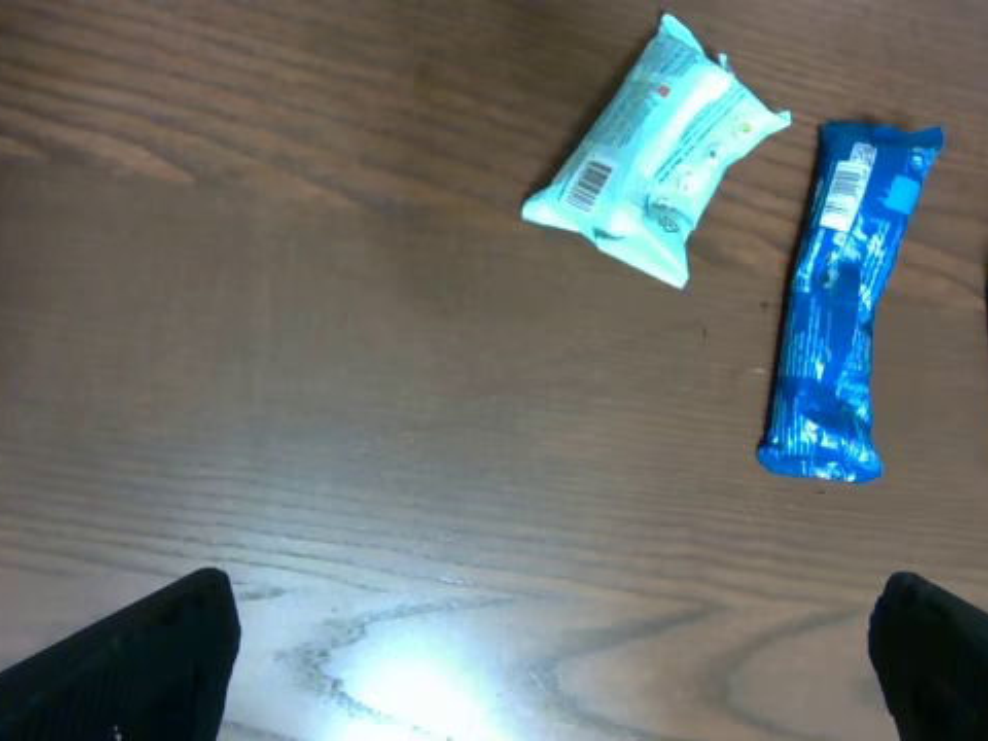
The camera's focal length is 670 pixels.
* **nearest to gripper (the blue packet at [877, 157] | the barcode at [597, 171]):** barcode
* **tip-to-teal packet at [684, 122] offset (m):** right by 0.06, then up by 0.04, then forward by 0.27
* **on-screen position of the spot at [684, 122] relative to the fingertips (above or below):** above
